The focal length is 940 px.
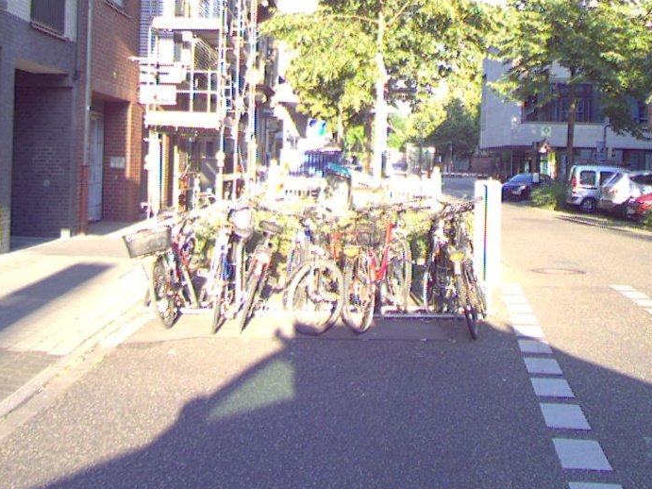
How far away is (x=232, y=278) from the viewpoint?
9.29 meters

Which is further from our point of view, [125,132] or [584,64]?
[584,64]

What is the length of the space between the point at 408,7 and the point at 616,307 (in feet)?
21.4

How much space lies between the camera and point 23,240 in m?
15.4

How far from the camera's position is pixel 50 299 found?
370 inches

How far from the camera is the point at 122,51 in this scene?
1953 centimetres

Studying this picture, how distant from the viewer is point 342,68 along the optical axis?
537 inches

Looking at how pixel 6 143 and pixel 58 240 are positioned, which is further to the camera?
pixel 58 240

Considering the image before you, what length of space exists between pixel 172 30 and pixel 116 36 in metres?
2.24

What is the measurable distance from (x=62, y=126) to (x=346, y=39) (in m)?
6.18

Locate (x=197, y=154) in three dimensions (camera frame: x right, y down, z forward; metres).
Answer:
(-3.73, -2.52, 26.84)

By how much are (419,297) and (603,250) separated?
24.6ft

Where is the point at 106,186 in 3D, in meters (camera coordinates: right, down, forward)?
(-4.96, -1.27, 20.87)

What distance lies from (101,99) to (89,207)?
4.03m

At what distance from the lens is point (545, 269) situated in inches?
534

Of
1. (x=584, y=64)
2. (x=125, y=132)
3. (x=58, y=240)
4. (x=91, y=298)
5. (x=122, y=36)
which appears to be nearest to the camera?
(x=91, y=298)

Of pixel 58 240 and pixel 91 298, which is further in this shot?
pixel 58 240

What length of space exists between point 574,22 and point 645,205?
1154 centimetres

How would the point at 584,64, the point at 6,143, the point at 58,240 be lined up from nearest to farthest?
the point at 6,143 < the point at 58,240 < the point at 584,64

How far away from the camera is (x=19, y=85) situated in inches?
646

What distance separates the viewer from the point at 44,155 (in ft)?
54.2

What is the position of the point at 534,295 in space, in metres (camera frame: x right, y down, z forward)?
(2.34, 0.52, 10.74)

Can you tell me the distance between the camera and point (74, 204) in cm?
1671
